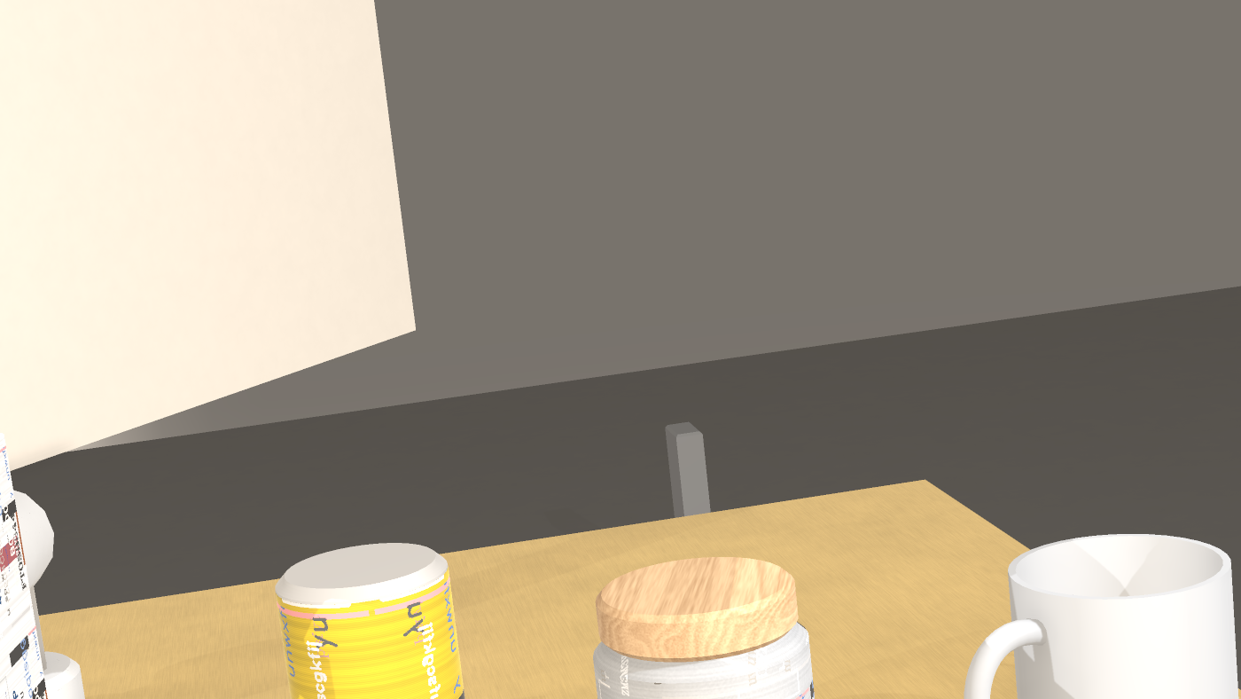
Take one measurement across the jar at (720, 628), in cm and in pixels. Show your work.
True size: about 6.6 cm
Endpoints: (598, 628), (804, 628)
Size in pixels = 804 - 598 = 206 px
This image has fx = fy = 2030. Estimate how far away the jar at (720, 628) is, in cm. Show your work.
Distance = focal length * true size / size in pixels = 2030 * 6.6 / 206 = 65.0 cm
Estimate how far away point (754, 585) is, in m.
0.64
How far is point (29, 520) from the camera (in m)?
0.97
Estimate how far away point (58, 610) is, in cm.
359.4
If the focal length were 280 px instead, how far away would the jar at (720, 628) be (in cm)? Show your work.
Distance = focal length * true size / size in pixels = 280 * 6.6 / 206 = 9.0 cm
